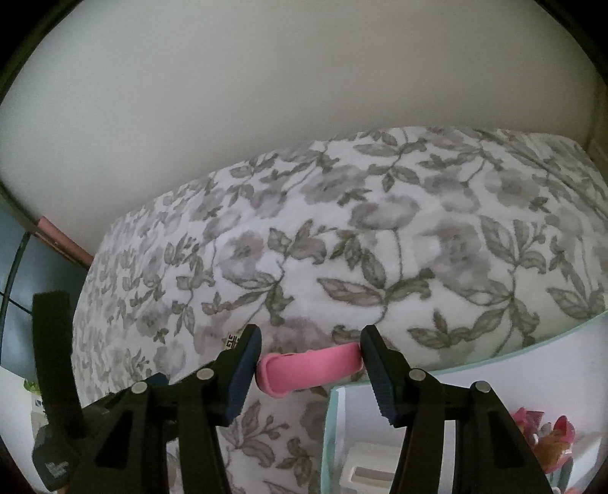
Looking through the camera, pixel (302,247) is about 227 millimetres away.
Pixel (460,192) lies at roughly 193 millimetres from the camera.
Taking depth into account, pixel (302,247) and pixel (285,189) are 101 millimetres apart.
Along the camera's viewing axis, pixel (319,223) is 239 millimetres out.
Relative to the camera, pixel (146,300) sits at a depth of 301 millimetres.
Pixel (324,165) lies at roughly 281 millimetres from the camera.
